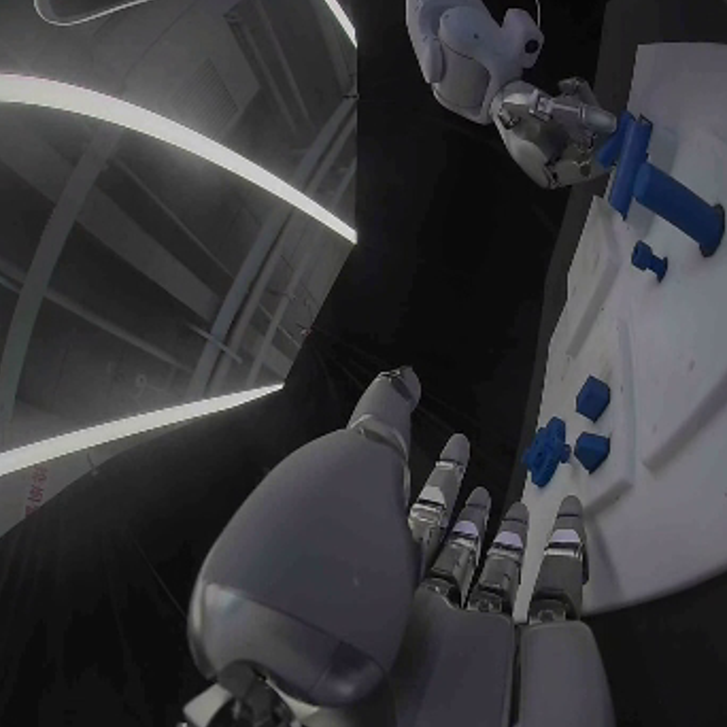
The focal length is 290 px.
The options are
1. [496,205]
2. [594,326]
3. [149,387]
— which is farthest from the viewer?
[149,387]

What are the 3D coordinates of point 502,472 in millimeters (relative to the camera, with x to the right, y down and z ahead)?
(525, 316, 967)

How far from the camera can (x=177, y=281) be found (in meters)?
2.11

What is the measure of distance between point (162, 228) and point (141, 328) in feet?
2.19

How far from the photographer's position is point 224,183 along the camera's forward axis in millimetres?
2327

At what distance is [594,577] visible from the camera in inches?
4.05

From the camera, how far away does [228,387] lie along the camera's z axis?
2479 millimetres

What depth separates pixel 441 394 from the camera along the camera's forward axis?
121.0cm

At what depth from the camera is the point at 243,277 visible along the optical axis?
2454mm

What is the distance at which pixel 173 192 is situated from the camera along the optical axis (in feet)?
6.38

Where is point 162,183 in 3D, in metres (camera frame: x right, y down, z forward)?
(-1.578, -1.207, 1.844)

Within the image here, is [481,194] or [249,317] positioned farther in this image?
[249,317]

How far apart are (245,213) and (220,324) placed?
912mm

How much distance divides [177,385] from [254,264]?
1126mm

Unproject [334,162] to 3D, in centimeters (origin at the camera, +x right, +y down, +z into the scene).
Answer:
(-28.2, -163.9, 269.3)

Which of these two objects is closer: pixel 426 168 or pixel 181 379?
pixel 426 168

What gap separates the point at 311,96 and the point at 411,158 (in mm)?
2127

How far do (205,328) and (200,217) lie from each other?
80.7 cm

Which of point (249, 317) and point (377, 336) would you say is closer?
point (377, 336)

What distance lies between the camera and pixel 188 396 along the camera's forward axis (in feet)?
7.73

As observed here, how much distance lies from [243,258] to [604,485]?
9.779ft

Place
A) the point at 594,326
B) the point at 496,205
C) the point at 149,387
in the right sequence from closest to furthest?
the point at 594,326, the point at 496,205, the point at 149,387

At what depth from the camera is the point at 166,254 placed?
197.7cm
